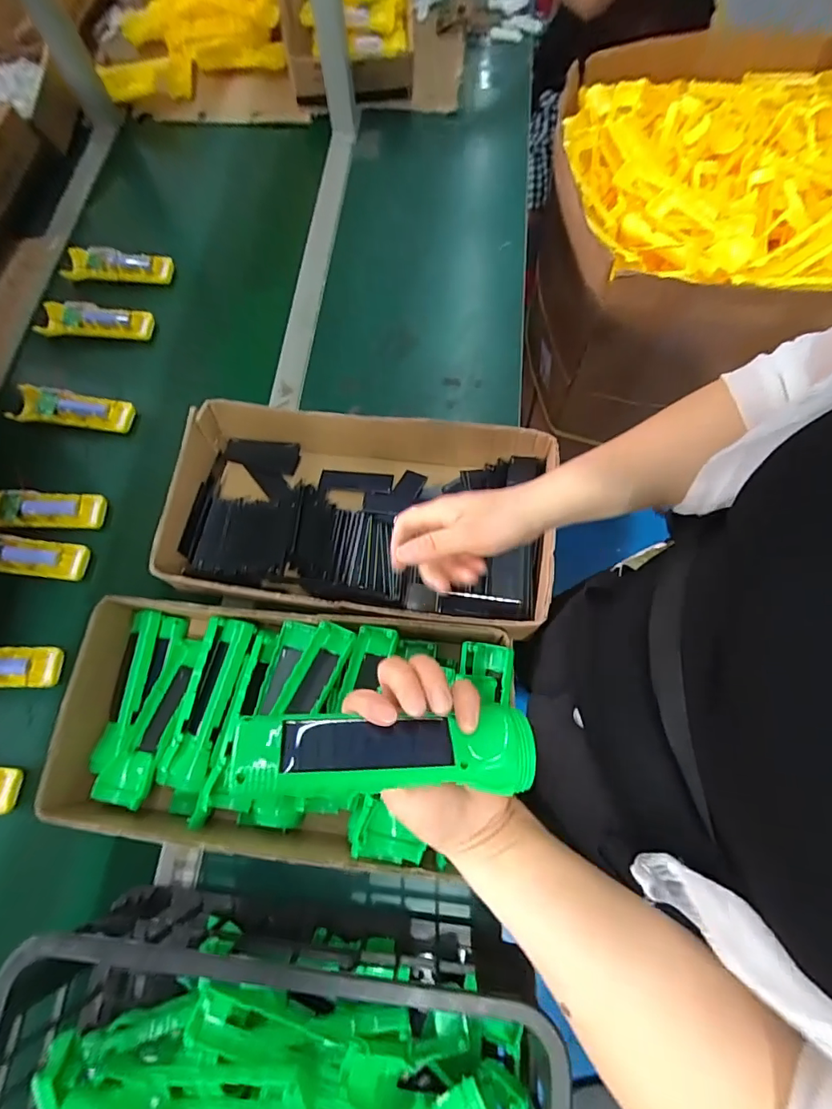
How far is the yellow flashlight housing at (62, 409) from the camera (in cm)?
68.4
